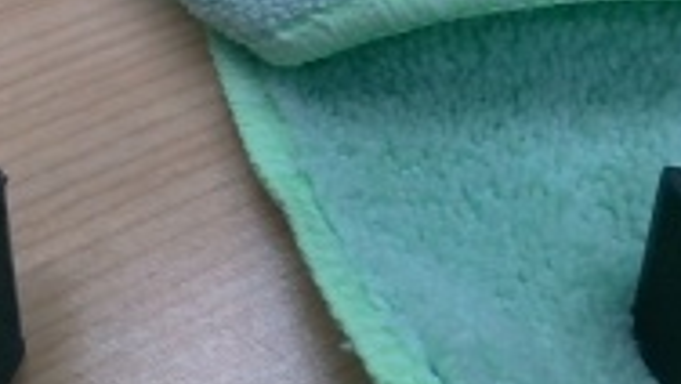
cloth pixel: (599, 63)
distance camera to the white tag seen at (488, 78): White tag not found.
